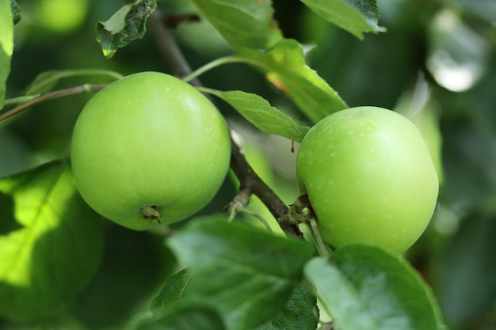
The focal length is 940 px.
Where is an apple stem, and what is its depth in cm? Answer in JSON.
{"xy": [318, 240], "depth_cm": 39.3}
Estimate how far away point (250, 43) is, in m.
0.495
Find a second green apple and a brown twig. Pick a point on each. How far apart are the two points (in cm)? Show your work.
Second green apple: at (368, 178), depth ≈ 38.0 cm
Brown twig: at (236, 152), depth ≈ 45.7 cm
Difference in the image plane ≈ 5.5 cm
Depth difference = 45.7 − 38.0 = 7.7 cm
Total distance = √(difference in the image plane² + depth difference²) = √(5.5² + 7.7²) = 9.5 cm
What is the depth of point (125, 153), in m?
0.386
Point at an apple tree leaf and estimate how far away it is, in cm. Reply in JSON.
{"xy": [295, 78], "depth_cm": 47.3}
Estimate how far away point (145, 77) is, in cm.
40.9
